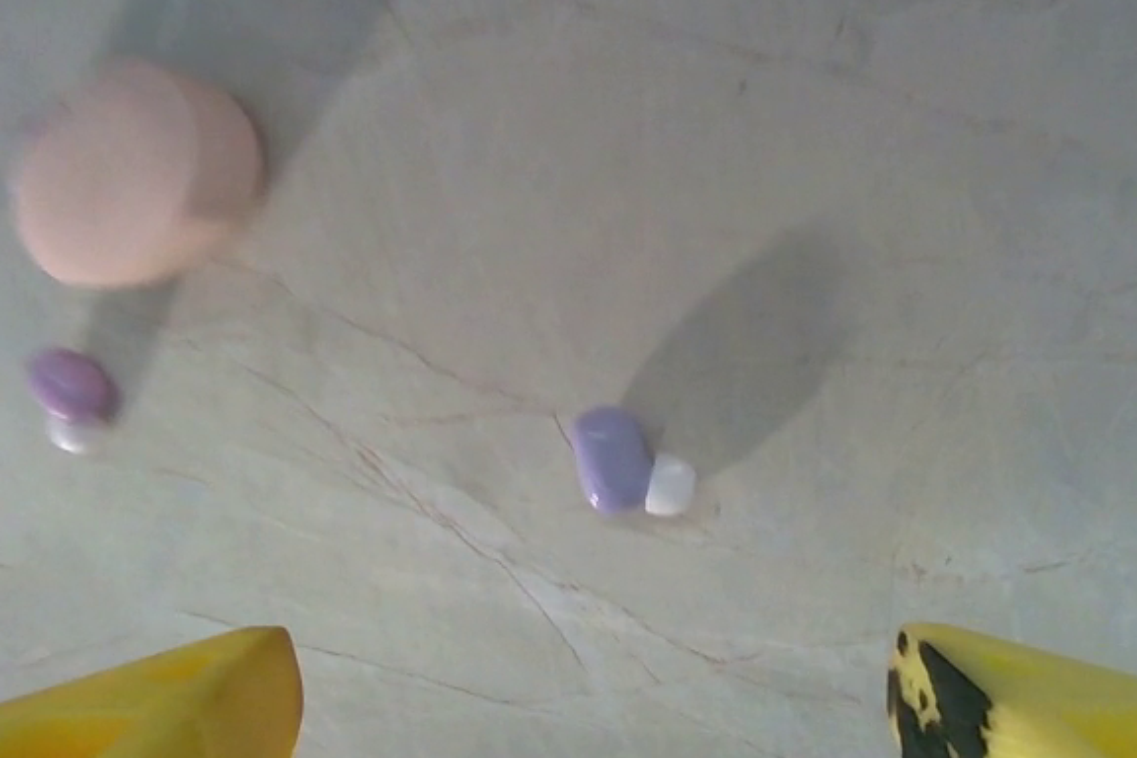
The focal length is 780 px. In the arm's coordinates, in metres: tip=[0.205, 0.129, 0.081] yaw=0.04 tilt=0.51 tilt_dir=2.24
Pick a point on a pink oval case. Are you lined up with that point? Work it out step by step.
Pink oval case: pixel (133, 174)
Going straight down, the gripper lands at: (697, 526)
Offset right in the image ≈ -0.116 m
Offset up in the image ≈ 0.076 m
Image right, in the arm's axes = (cos(yaw), sin(yaw)) = (cos(0.04), sin(0.04)) = (0.999, 0.040)
Image up, in the arm's axes = (-sin(yaw), cos(yaw)) = (-0.040, 0.999)
Move = offset right × image right + offset up × image up = -0.116 × (0.999, 0.040) + 0.076 × (-0.040, 0.999) = (-0.119, 0.071) m
New position = tip + move = (0.205, 0.129) + (-0.119, 0.071) = (0.086, 0.200) m
Distance to move = √((-0.119)² + 0.071²) = 0.139 m
Lined up (within 0.02 m)? 0.139 ≥ 0.02, so no
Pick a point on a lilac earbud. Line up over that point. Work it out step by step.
Lilac earbud: pixel (616, 460)
Going straight down, the gripper lands at: (697, 526)
Offset right in the image ≈ -0.013 m
Offset up in the image ≈ 0.015 m
Image right, in the arm's axes = (cos(yaw), sin(yaw)) = (cos(0.04), sin(0.04)) = (0.999, 0.040)
Image up, in the arm's axes = (-sin(yaw), cos(yaw)) = (-0.040, 0.999)
Move = offset right × image right + offset up × image up = -0.013 × (0.999, 0.040) + 0.015 × (-0.040, 0.999) = (-0.014, 0.014) m
New position = tip + move = (0.205, 0.129) + (-0.014, 0.014) = (0.191, 0.143) m
Distance to move = √((-0.014)² + 0.014²) = 0.01980 m
Already lined up (within 0.02 m)? 0.01980 < 0.02, so yes
